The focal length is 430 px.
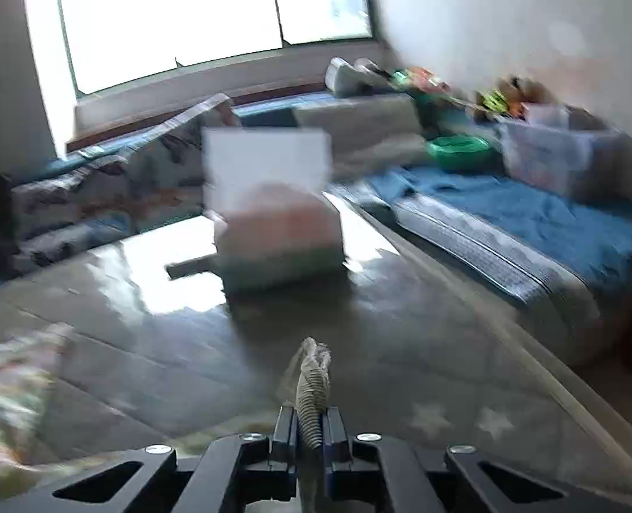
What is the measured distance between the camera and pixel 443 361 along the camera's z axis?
0.26 m

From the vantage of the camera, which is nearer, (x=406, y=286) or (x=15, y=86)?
(x=406, y=286)

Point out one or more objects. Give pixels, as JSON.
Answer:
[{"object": "ribbed olive sleeve cuff", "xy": [309, 383]}]

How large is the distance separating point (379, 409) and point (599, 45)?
65.75 inches

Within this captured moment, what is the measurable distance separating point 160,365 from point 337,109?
6.048 feet

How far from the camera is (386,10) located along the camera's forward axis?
2564 millimetres

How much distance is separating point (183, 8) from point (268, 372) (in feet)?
9.32

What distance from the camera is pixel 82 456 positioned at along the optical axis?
21.7 cm

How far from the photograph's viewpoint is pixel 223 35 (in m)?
2.53

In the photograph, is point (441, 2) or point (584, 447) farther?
point (441, 2)

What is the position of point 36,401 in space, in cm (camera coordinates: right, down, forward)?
(-21.2, 10.2, 26.1)

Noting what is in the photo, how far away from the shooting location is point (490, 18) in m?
1.72

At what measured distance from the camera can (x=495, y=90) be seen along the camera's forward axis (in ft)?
5.73

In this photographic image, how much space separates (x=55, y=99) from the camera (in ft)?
6.28

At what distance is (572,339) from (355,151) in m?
1.32

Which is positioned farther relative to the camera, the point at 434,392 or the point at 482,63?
the point at 482,63

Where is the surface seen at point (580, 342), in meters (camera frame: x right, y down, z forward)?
(0.676, 0.196, 0.931)

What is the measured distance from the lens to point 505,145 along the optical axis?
60.96 inches
